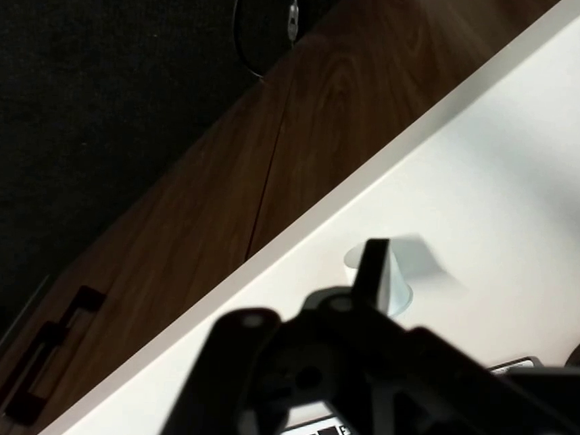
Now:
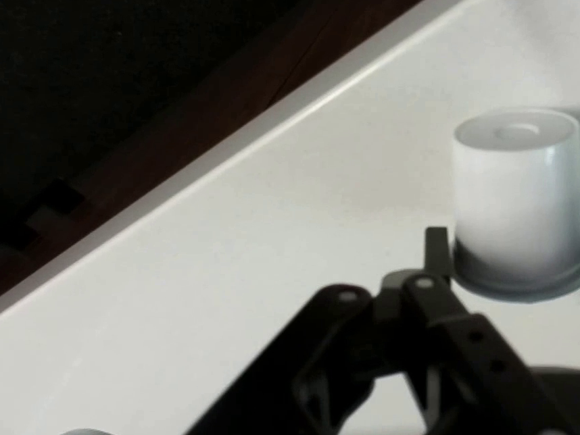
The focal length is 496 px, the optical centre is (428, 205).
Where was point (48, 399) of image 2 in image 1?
[150, 428]
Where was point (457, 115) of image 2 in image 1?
[345, 248]
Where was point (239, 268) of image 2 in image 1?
hidden
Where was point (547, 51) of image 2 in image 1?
[376, 221]
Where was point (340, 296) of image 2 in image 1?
on the gripper
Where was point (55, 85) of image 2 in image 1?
[29, 195]
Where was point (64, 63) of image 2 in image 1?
[36, 176]
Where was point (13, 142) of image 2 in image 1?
out of view
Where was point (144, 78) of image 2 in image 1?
[110, 176]
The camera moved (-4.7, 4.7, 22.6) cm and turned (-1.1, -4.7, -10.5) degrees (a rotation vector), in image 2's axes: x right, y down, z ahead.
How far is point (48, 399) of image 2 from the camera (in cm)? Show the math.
Match in image 1: (150, 428)
Lens distortion: small
Without the rotation = (150, 428) rotated by (1.1, 4.7, 10.5) degrees = (170, 359)
Disparity in x = 170 - 48 = 122 px
Pixels from centre = 170 - 428 = -258 px
Depth = (focal length · move right - pixels from centre · move ahead) / disparity = (496 · (-4.7) - (-258) · 22.6) / 122 = (-2331.2 - (-5830.8)) / 122 = 3499.6 / 122 = 28.7 cm
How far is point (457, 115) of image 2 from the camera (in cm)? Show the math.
Match in image 1: (345, 248)
Lens distortion: small
Without the rotation = (345, 248) rotated by (1.1, 4.7, 10.5) degrees = (381, 226)
Disparity in y = 226 - 115 = 111 px
Pixels from centre = 226 - 205 = 21 px
Depth = (focal length · move down - pixels from centre · move ahead) / disparity = (496 · 4.7 - 21 · 22.6) / 111 = (2331.2 - 474.6) / 111 = 1856.6 / 111 = 16.7 cm
